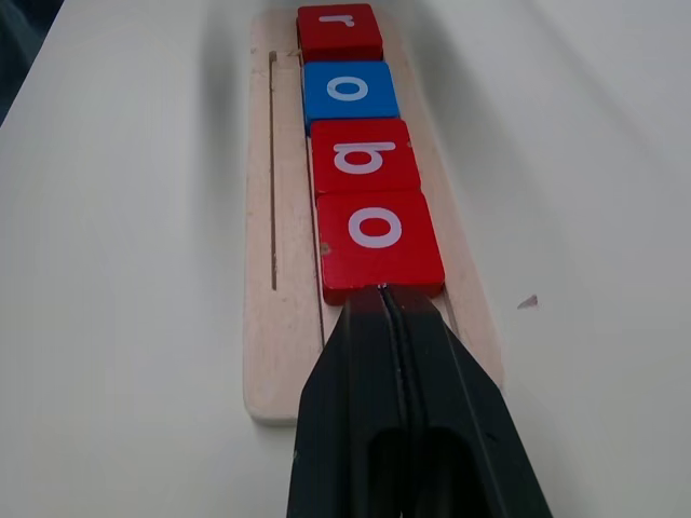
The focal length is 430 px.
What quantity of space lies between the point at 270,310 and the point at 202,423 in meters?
0.033

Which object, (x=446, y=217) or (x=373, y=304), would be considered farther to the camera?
(x=446, y=217)

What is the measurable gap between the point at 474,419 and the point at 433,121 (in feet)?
0.431

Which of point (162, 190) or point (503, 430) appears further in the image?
point (162, 190)

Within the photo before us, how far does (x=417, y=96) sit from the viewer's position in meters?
0.172

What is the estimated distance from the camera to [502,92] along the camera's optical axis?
0.597ft

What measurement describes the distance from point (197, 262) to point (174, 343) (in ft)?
0.087

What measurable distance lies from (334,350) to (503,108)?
0.145 meters

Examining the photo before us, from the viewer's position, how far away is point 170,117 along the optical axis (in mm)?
171

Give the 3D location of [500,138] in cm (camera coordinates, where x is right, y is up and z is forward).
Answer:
(6.2, 4.7, 16.4)

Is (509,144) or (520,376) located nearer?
(520,376)

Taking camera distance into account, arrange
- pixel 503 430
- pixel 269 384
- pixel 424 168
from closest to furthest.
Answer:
pixel 503 430
pixel 269 384
pixel 424 168

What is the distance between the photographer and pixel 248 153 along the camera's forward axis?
0.148 metres

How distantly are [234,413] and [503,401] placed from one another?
0.069 meters

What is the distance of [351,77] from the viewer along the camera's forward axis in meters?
0.156

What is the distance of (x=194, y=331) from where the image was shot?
0.395 feet

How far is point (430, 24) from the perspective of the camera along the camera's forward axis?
208 millimetres

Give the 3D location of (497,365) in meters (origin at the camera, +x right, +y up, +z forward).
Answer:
(0.041, -0.028, 0.112)

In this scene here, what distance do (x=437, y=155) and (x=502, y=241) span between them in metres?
0.039

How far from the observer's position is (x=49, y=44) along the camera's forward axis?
20.3cm

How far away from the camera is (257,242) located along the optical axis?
12.7 cm

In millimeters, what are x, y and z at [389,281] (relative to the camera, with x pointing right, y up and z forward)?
(12, -6, 107)

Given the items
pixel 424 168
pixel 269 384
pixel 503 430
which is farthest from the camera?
pixel 424 168
